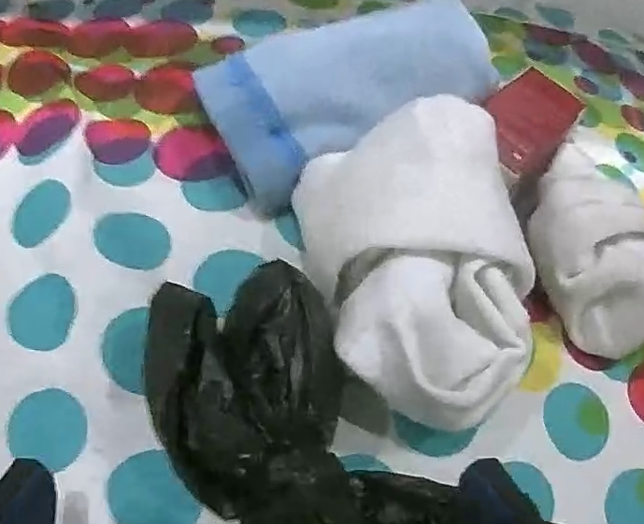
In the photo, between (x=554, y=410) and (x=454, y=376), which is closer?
(x=454, y=376)

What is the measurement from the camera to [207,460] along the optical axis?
113 mm

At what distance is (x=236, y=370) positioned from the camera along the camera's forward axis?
0.119m

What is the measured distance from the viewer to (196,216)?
0.183 metres

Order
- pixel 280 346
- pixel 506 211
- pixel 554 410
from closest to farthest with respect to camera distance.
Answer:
pixel 280 346 → pixel 506 211 → pixel 554 410

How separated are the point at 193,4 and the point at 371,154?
0.527 feet

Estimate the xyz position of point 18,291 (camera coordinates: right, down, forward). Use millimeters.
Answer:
(-92, 8, 158)

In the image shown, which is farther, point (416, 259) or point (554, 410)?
point (554, 410)

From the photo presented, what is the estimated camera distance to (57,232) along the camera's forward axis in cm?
16.7

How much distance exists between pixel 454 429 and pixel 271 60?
126 mm

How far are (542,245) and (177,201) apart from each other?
0.117 meters

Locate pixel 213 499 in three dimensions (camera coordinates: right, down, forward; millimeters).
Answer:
(-23, 52, 117)

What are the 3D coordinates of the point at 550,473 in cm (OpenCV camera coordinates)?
(6.7, 5.9, 14.9)

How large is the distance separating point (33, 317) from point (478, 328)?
124 mm

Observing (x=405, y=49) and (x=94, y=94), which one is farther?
(x=94, y=94)

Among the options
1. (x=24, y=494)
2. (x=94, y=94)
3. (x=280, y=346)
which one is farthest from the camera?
(x=94, y=94)

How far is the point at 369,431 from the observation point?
5.90 inches

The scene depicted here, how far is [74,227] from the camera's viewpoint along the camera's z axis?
0.167 meters

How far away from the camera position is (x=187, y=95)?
21.5cm

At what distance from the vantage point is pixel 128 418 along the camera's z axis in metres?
0.142

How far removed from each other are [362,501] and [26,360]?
10.1 centimetres

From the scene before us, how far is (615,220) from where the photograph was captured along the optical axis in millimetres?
155

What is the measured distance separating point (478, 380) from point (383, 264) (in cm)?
3.4
